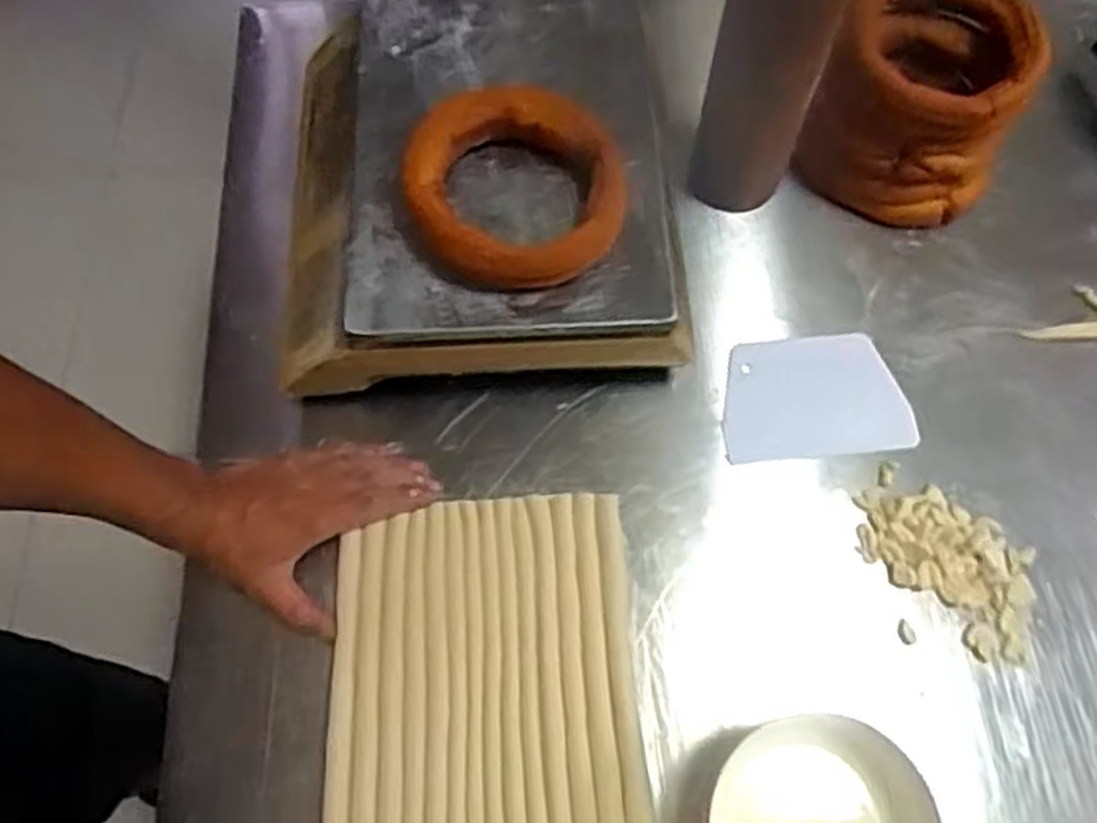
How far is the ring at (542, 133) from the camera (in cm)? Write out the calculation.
Edge pixels: (399, 188), (629, 188)
Physical span ≈ 16.0 cm
Span in the image = 629 − 399 = 230 px
Focal length ≈ 860 px
Distance = focal length × physical span / span in the image = 860 × 16.0 / 230 = 59.8 cm
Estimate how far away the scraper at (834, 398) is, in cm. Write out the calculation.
Edge pixels: (722, 427), (914, 410)
Physical span ≈ 15.5 cm
Span in the image = √((914 − 722)² + (427 − 410)²) = 193 px
Distance = focal length × physical span / span in the image = 860 × 15.5 / 193 = 69.1 cm
